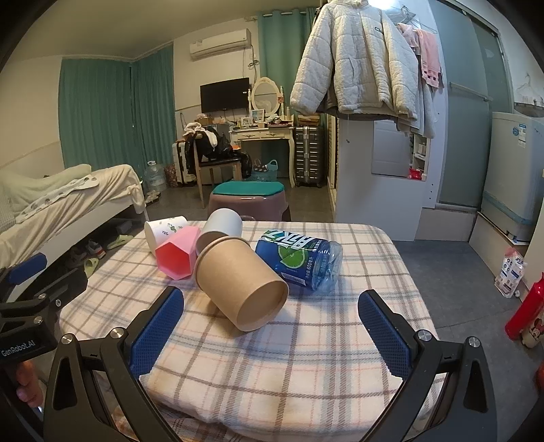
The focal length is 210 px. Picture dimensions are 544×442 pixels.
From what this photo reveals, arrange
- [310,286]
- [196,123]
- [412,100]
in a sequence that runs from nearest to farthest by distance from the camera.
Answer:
[310,286]
[412,100]
[196,123]

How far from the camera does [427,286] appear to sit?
862 millimetres

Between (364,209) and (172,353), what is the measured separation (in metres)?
1.26

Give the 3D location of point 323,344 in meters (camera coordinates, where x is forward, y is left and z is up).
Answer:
(0.199, -0.056, -0.126)

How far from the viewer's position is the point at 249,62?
2142 millimetres

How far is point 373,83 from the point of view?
0.74 metres

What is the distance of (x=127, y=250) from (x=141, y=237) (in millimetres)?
58

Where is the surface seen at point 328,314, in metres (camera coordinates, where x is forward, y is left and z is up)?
(0.237, -0.070, -0.106)

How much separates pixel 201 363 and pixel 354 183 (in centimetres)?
119.2

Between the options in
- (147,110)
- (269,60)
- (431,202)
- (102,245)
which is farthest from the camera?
(147,110)

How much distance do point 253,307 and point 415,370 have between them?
0.18 m

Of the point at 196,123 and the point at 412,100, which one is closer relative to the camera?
the point at 412,100

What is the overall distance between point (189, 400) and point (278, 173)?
2.52 meters

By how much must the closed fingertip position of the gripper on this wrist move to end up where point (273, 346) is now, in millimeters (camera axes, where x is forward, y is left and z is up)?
(73, -1, -92)

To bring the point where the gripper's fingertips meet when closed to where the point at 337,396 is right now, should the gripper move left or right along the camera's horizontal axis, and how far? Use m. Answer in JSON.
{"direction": "right", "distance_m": 0.059}

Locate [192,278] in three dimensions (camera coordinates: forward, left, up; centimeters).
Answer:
(30.9, 12.6, -8.0)

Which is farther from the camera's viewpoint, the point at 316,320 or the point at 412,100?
the point at 412,100

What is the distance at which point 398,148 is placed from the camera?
6.238 ft

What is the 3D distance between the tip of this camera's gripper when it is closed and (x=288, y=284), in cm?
17.0

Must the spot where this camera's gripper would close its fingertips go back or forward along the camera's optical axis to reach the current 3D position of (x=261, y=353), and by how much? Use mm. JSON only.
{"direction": "forward", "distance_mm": 66}

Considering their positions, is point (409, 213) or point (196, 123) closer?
point (409, 213)

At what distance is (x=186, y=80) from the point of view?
2.39 m

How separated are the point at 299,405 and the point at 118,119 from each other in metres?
3.95

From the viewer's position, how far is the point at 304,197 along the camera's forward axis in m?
2.11

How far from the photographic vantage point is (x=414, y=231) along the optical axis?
1.22 meters

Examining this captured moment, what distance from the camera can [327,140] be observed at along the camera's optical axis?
7.059ft

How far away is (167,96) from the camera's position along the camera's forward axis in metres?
2.58
